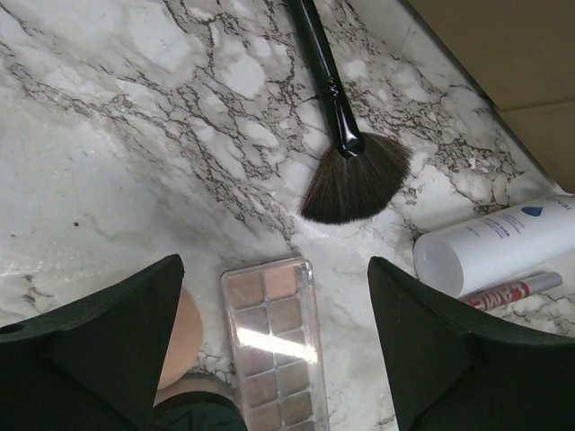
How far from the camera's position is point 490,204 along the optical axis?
26.4cm

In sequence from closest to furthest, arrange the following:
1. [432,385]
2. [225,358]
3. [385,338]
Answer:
[432,385] → [385,338] → [225,358]

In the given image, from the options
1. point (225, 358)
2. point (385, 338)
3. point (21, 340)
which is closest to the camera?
point (21, 340)

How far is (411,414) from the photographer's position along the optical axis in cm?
9.9

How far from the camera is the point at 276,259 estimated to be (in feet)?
0.683

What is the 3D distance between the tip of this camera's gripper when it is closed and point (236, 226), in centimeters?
5.5

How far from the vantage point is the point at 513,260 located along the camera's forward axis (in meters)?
0.221

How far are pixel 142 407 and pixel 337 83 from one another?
0.175 metres

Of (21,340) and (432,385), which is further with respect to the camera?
(432,385)

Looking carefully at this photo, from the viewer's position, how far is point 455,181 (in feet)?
0.815

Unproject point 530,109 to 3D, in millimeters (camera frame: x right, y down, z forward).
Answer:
(150, -69, 218)

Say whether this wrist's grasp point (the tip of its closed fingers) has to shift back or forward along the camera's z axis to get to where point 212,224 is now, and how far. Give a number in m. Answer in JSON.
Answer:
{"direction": "forward", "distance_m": 0.043}

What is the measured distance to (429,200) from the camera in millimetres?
242

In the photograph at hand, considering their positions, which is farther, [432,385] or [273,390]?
[273,390]

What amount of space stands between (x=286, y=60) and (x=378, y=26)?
65 mm

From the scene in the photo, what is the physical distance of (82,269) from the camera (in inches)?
6.78

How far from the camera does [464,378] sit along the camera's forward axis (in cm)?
6.9

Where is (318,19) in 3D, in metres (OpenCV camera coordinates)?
(0.015, -0.107, 0.187)

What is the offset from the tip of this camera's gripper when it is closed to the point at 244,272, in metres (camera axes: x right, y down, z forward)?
(-0.019, 0.011, 0.049)

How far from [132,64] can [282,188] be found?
3.86 inches

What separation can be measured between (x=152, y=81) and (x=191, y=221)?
7.3 cm

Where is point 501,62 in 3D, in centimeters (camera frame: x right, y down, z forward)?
(12.3, -9.2, 20.3)

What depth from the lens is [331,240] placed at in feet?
0.720

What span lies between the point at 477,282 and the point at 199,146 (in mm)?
181

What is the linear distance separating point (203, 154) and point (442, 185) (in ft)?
0.536

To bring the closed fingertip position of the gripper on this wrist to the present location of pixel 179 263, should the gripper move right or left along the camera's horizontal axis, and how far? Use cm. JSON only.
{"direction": "left", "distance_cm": 4.0}
